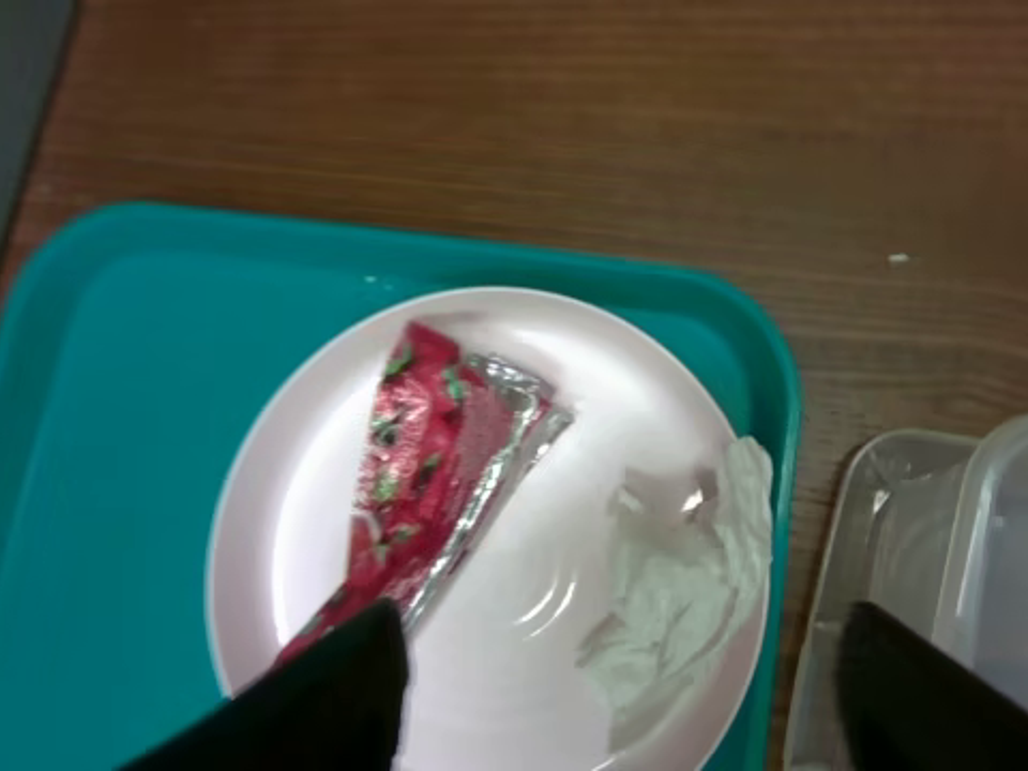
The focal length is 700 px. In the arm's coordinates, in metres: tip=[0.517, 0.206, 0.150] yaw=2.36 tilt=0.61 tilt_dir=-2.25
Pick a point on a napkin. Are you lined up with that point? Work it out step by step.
Napkin: at (694, 555)
Going straight down, the gripper lands at: (649, 560)
Gap right in the image ≈ 0.014 m
Gap up in the image ≈ 0.001 m
Image right, in the arm's axes = (cos(yaw), sin(yaw)) = (cos(2.36), sin(2.36)) = (-0.710, 0.704)
Image up, in the arm's axes = (-sin(yaw), cos(yaw)) = (-0.704, -0.710)
Move = gap right · image right + gap up · image up = 0.014 · (-0.710, 0.704) + 0.001 · (-0.704, -0.710) = (-0.011, 0.009) m
Goal = tip + move = (0.517, 0.206) + (-0.011, 0.009) = (0.506, 0.215) m
Length of the move = √((-0.011)² + 0.009²) = 0.014 m
Lined up (within 0.02 m)? 0.014 < 0.02, so yes
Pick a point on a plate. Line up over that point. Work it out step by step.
Plate: at (504, 707)
Going straight down, the gripper lands at: (649, 560)
Gap right in the image ≈ -0.048 m
Gap up in the image ≈ -0.049 m
Image right, in the arm's axes = (cos(yaw), sin(yaw)) = (cos(2.36), sin(2.36)) = (-0.710, 0.704)
Image up, in the arm's axes = (-sin(yaw), cos(yaw)) = (-0.704, -0.710)
Move = gap right · image right + gap up · image up = -0.048 · (-0.710, 0.704) + (-0.049) · (-0.704, -0.710) = (0.069, 0.001) m
Goal = tip + move = (0.517, 0.206) + (0.069, 0.001) = (0.586, 0.207) m
Length of the move = √(0.069² + 0.001²) = 0.069 m
Lined up before moving (within 0.02 m)? 0.069 ≥ 0.02, so no
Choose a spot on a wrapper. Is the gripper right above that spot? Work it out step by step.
Wrapper: at (465, 420)
Going straight down, the gripper lands at: (649, 560)
Gap right in the image ≈ -0.060 m
Gap up in the image ≈ 0.045 m
Image right, in the arm's axes = (cos(yaw), sin(yaw)) = (cos(2.36), sin(2.36)) = (-0.710, 0.704)
Image up, in the arm's axes = (-sin(yaw), cos(yaw)) = (-0.704, -0.710)
Move = gap right · image right + gap up · image up = -0.060 · (-0.710, 0.704) + 0.045 · (-0.704, -0.710) = (0.011, -0.074) m
Goal = tip + move = (0.517, 0.206) + (0.011, -0.074) = (0.528, 0.132) m
Length of the move = √(0.011² + (-0.074)²) = 0.075 m
Lined up (within 0.02 m)? 0.075 ≥ 0.02, so no
